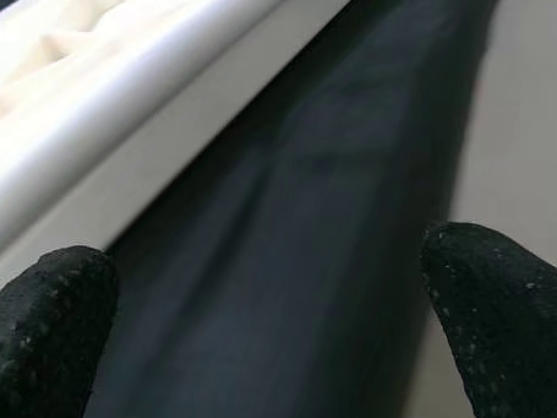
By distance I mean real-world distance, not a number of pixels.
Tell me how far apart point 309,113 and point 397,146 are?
5.6 centimetres

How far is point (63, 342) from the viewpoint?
0.232ft

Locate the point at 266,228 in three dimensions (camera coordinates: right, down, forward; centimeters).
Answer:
(-0.6, 0.9, 22.3)

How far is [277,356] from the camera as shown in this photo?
0.18 meters

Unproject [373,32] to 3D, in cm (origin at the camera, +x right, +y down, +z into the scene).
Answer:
(5.8, -10.8, 31.0)

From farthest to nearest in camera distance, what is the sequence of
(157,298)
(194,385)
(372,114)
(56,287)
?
(372,114), (157,298), (194,385), (56,287)

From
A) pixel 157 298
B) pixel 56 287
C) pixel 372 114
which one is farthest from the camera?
pixel 372 114

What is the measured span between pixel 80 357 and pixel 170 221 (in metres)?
0.17

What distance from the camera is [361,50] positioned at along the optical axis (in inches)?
11.79

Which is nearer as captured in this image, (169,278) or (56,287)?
(56,287)

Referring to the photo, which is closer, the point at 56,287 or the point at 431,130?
the point at 56,287

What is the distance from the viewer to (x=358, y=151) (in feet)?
0.79

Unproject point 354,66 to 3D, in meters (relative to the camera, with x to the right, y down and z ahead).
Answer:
(0.043, -0.082, 0.289)

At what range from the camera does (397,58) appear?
283 millimetres

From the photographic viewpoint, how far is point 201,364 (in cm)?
18.4

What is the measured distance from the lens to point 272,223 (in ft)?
0.73

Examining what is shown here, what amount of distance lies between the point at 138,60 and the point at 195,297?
0.348 feet

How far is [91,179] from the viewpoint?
20.8 centimetres

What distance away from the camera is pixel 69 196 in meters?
0.20

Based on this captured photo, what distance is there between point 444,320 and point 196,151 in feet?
0.59

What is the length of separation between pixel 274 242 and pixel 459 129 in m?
0.12

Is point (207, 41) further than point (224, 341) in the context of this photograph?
Yes

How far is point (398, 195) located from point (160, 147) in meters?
0.11
